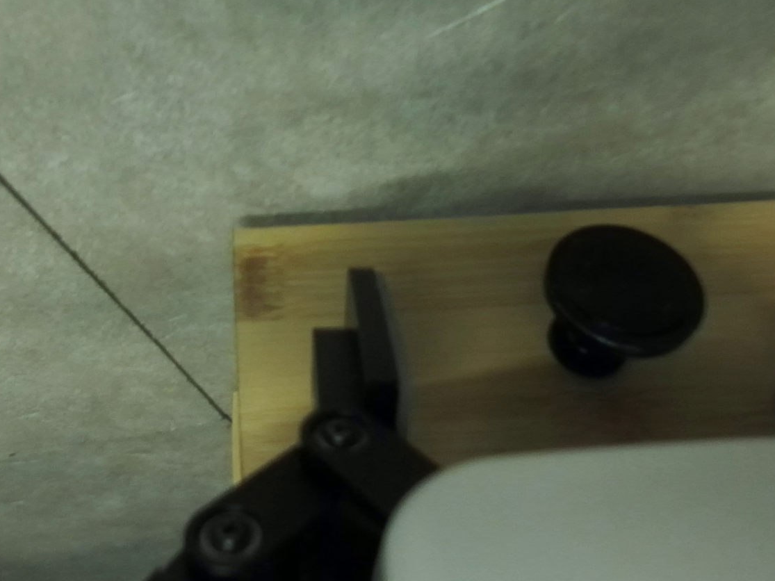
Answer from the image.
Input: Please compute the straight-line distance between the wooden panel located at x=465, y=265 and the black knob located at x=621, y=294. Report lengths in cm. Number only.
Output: 4.0
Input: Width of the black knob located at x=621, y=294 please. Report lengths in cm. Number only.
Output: 3.1
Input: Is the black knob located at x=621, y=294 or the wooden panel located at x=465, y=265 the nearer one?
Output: black knob
